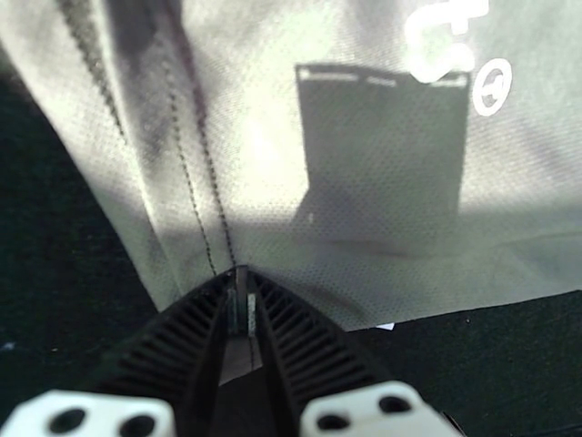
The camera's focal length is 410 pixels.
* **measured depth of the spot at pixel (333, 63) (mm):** 100
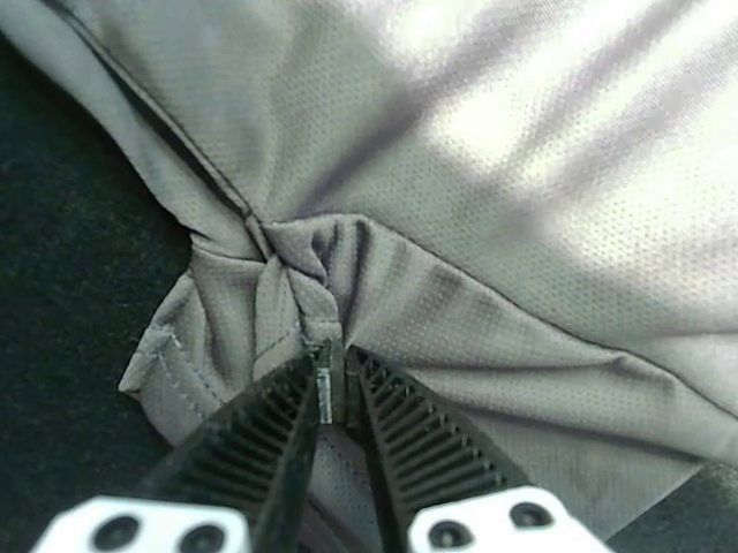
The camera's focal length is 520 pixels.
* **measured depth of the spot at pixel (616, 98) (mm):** 115
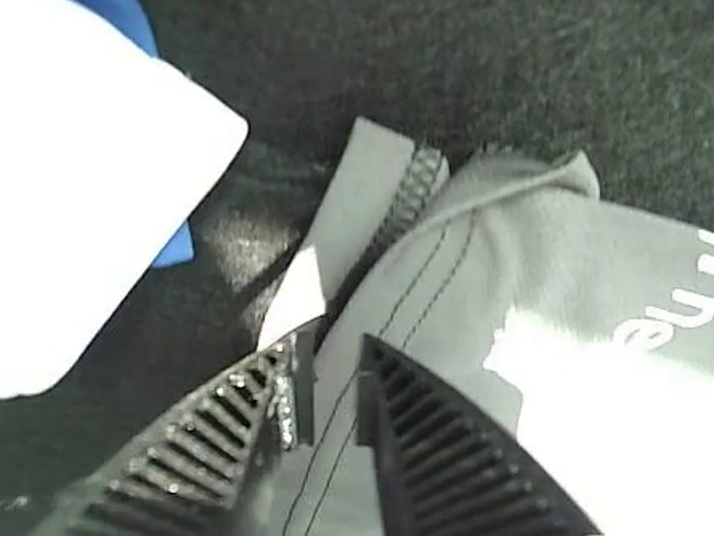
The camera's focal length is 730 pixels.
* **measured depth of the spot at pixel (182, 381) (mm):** 168
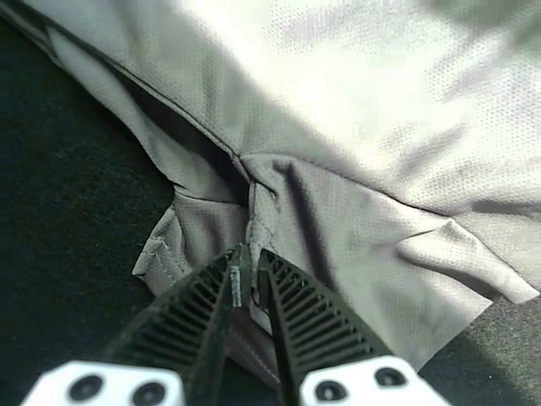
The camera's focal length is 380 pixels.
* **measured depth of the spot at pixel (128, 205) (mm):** 171
